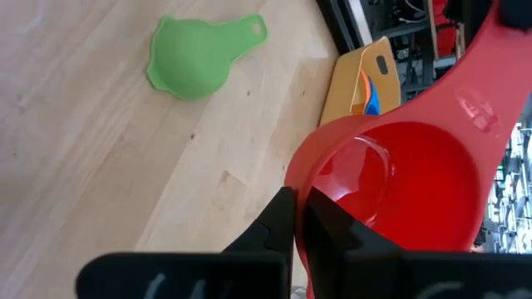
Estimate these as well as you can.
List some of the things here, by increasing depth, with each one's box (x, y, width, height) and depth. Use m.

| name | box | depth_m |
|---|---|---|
| green spoon rest | [146, 14, 122, 86] | 0.184 |
| yellow cardboard box | [320, 37, 81, 88] | 0.391 |

